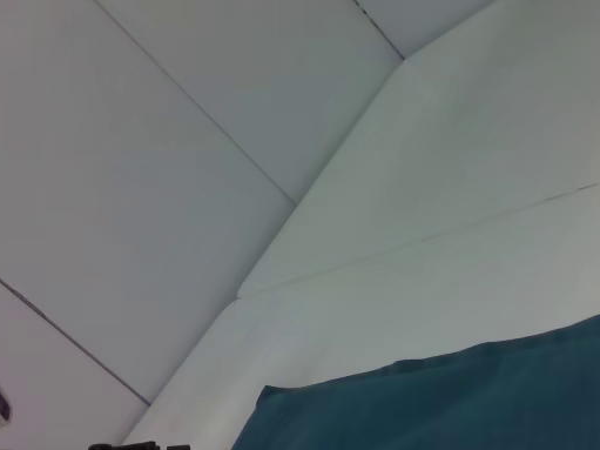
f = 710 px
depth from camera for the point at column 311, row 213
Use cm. 105.6 cm.
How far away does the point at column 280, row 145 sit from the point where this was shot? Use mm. 1161 mm.
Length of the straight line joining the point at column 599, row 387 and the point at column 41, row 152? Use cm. 80.4 cm.
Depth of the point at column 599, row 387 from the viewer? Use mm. 370 mm.
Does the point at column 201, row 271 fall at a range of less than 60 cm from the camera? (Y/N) N.
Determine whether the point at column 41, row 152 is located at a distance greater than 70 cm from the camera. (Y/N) Y.
